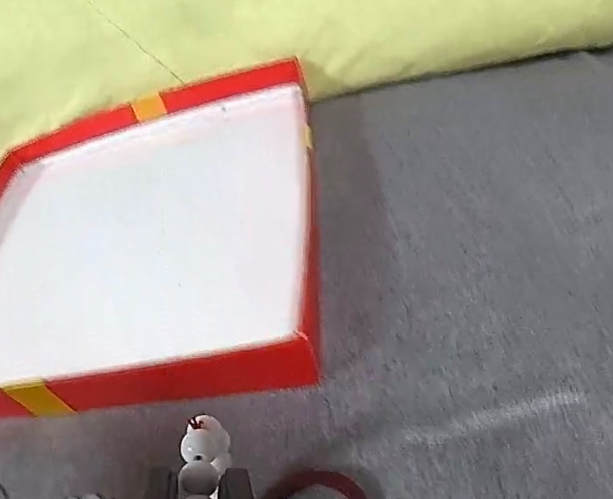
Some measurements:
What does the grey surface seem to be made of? Woven fabric
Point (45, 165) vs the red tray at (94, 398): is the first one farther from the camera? Yes.
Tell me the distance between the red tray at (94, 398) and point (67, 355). Close to 0.045 m.
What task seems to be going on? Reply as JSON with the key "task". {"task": "moving a small white beaded object with a gripper, perhaps to or from an open box"}
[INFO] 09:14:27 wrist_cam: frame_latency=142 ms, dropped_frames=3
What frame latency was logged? 142 ms
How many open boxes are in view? There is one open box in view.
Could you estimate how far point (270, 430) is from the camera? About 0.200 m.
